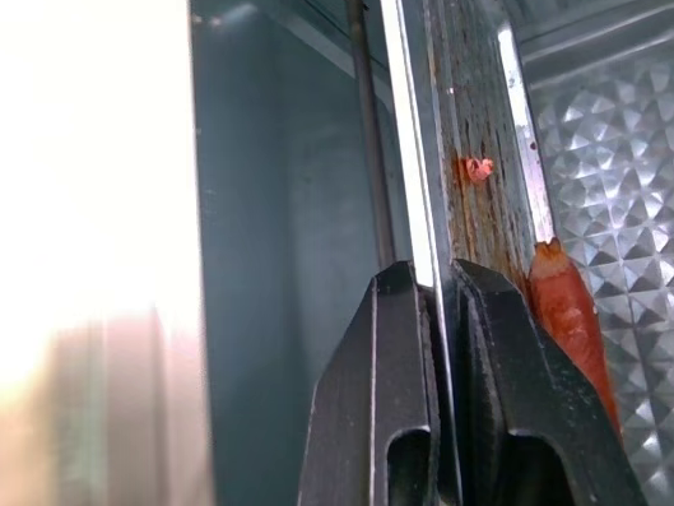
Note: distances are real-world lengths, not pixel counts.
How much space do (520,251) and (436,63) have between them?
79mm

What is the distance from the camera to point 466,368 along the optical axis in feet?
0.246

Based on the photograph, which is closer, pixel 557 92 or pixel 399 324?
pixel 399 324

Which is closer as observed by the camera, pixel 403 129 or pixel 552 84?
pixel 403 129

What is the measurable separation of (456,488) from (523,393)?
0.066 ft

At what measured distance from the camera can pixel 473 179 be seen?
129 millimetres

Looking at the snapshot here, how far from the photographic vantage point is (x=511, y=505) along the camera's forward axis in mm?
61

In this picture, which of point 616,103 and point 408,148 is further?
point 616,103

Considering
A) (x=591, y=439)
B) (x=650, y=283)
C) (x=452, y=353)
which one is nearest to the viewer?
(x=591, y=439)

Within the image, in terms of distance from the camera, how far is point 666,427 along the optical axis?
0.765 feet

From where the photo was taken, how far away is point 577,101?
10.59 inches

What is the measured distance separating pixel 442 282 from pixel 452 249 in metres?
0.014

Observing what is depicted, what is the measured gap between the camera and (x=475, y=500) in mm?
70

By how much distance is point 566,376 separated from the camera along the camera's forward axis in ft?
0.210

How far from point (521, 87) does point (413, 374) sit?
0.214m

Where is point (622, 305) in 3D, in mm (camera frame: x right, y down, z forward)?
(148, 27, 255)

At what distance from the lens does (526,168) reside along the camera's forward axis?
22.5 centimetres

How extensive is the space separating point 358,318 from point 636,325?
0.231m

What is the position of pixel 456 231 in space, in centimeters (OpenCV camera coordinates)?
(2.4, -0.4, 10.1)

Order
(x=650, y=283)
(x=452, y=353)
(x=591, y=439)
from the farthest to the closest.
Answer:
(x=650, y=283)
(x=452, y=353)
(x=591, y=439)

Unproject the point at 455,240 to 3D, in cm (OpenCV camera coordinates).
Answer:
(2.3, -0.3, 9.9)

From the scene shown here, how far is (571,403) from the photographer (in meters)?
0.061
